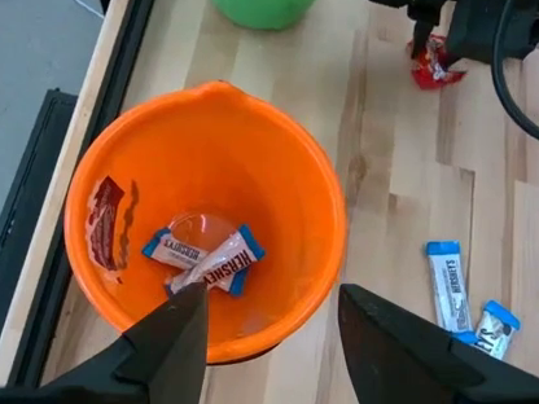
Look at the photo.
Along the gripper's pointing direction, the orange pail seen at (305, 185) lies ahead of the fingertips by 7 in.
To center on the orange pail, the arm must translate right.
